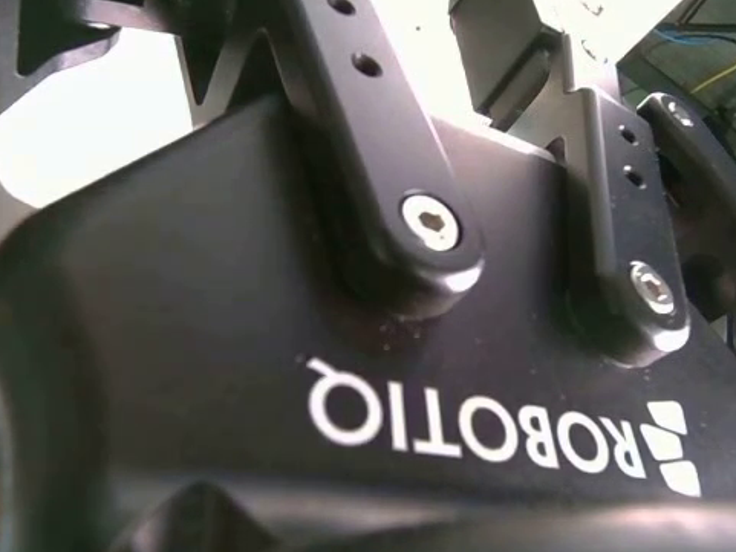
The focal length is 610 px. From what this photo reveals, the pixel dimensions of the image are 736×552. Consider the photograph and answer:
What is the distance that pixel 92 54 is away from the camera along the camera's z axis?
5.09 inches

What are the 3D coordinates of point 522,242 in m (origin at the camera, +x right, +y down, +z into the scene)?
(0.024, -0.005, 0.094)

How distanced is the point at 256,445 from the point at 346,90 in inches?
1.95

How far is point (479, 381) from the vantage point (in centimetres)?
7.6

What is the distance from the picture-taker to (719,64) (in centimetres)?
143.7

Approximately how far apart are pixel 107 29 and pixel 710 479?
0.14 m

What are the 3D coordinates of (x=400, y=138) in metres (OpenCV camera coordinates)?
(0.004, -0.019, 0.084)

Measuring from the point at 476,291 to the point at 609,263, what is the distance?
2.2 cm

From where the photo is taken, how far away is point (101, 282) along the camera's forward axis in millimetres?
64

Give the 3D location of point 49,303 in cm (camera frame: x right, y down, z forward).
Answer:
(-3.2, 0.3, 6.2)

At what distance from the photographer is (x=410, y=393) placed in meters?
0.07

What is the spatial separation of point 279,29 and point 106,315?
0.05m

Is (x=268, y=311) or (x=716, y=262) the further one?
(x=716, y=262)

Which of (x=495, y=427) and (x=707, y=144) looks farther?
(x=707, y=144)

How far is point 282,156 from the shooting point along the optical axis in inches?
3.31

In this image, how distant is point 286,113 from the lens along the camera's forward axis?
3.51 inches

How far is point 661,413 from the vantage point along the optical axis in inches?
3.44

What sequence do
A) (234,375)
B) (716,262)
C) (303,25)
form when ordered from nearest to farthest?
1. (234,375)
2. (303,25)
3. (716,262)

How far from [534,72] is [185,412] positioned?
0.12 m

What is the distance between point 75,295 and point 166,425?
0.64 inches

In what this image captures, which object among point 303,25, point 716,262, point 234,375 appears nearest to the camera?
point 234,375

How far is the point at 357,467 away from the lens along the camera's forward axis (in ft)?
0.21

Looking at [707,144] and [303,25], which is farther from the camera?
[707,144]
